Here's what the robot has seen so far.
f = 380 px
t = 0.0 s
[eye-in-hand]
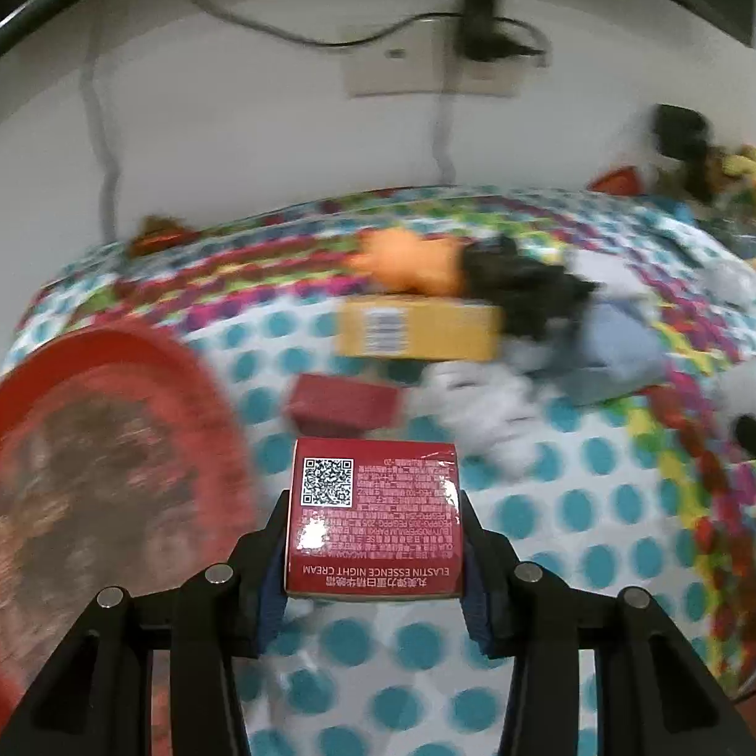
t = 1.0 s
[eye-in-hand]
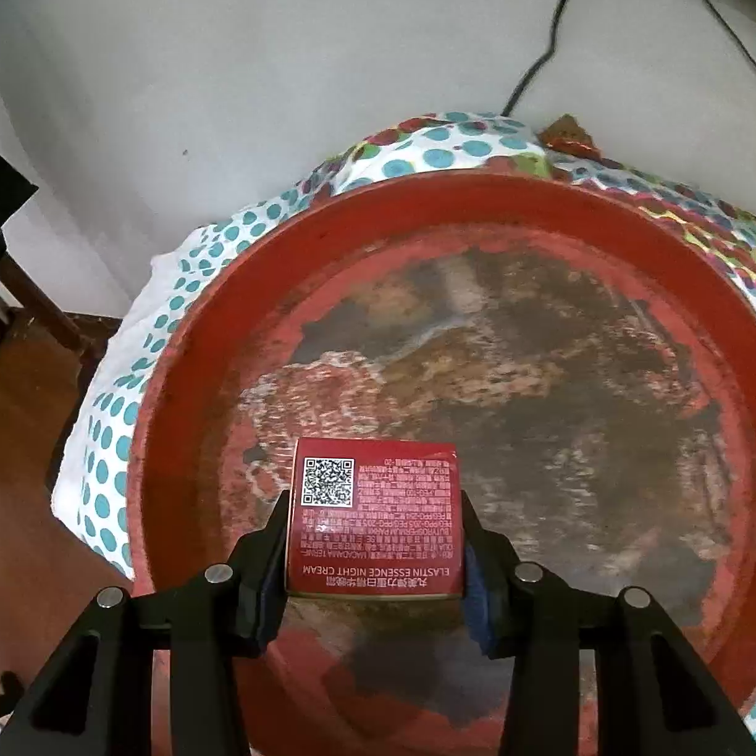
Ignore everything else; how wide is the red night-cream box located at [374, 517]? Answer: 4.4 cm
